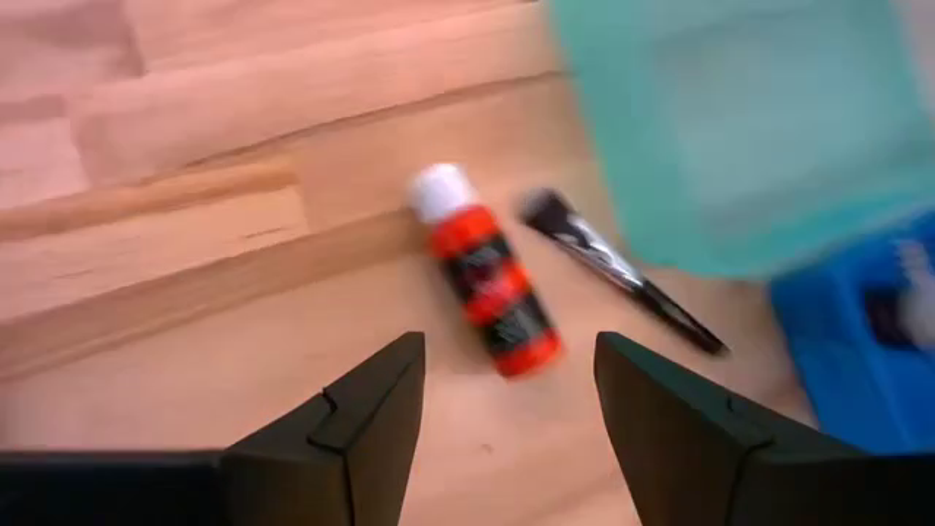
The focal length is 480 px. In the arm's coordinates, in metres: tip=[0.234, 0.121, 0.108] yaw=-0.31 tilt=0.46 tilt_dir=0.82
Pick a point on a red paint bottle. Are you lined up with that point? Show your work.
Red paint bottle: pixel (485, 272)
Spot straight below the gripper: (440, 323)
Gap right in the image ≈ 0.016 m
Gap up in the image ≈ 0.023 m
Image right, in the arm's axes = (cos(yaw), sin(yaw)) = (cos(-0.31), sin(-0.31)) = (0.952, -0.305)
Image up, in the arm's axes = (-sin(yaw), cos(yaw)) = (0.305, 0.952)
Move = gap right * image right + gap up * image up = 0.016 * (0.952, -0.305) + 0.023 * (0.305, 0.952) = (0.022, 0.017) m
New position = tip + move = (0.234, 0.121) + (0.022, 0.017) = (0.256, 0.138) m
Distance to move = sqrt(0.022^2 + 0.017^2) = 0.028 m
Lined up (within 0.02 m)? 0.028 >= 0.02, so no
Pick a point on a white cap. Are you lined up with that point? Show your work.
White cap: pixel (443, 195)
Spot straight below the gripper: (440, 323)
Gap right in the image ≈ -0.002 m
Gap up in the image ≈ 0.058 m
Image right, in the arm's axes = (cos(yaw), sin(yaw)) = (cos(-0.31), sin(-0.31)) = (0.952, -0.305)
Image up, in the arm's axes = (-sin(yaw), cos(yaw)) = (0.305, 0.952)
Move = gap right * image right + gap up * image up = -0.002 * (0.952, -0.305) + 0.058 * (0.305, 0.952) = (0.016, 0.056) m
New position = tip + move = (0.234, 0.121) + (0.016, 0.056) = (0.250, 0.177) m
Distance to move = sqrt(0.016^2 + 0.056^2) = 0.058 m
Lined up (within 0.02 m)? 0.058 >= 0.02, so no
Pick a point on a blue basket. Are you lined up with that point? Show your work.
Blue basket: pixel (868, 380)
Spot straight below the gripper: (440, 323)
Gap right in the image ≈ 0.195 m
Gap up in the image ≈ -0.027 m
Image right, in the arm's axes = (cos(yaw), sin(yaw)) = (cos(-0.31), sin(-0.31)) = (0.952, -0.305)
Image up, in the arm's axes = (-sin(yaw), cos(yaw)) = (0.305, 0.952)
Move = gap right * image right + gap up * image up = 0.195 * (0.952, -0.305) + (-0.027) * (0.305, 0.952) = (0.177, -0.085) m
New position = tip + move = (0.234, 0.121) + (0.177, -0.085) = (0.411, 0.036) m
Distance to move = sqrt(0.177^2 + (-0.085)^2) = 0.196 m
Lined up (within 0.02 m)? 0.196 >= 0.02, so no
